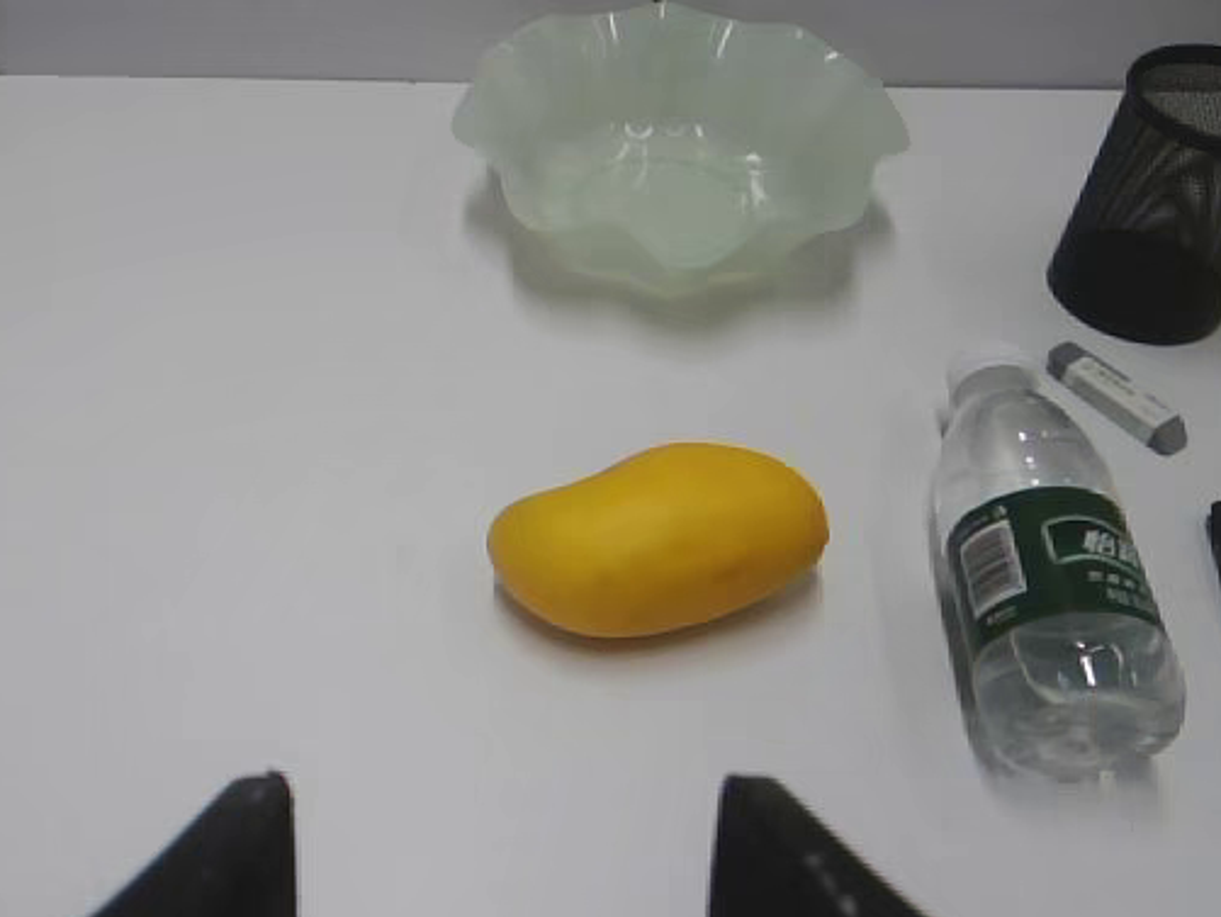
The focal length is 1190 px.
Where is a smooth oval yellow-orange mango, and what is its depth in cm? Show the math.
Position in the image: (687, 533)
Opposite edges: (514, 599), (809, 485)
Apparent span = sqrt((809 - 514)^2 + (599 - 485)^2) = 316 px
Real span ≈ 11.1 cm
Depth = focal length * real span / apparent span = 1190 * 11.1 / 316 = 41.8 cm
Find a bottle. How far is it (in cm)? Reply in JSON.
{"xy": [1076, 679], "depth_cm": 36.6}
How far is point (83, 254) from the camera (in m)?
0.578
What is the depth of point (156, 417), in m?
0.504
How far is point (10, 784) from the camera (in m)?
0.390
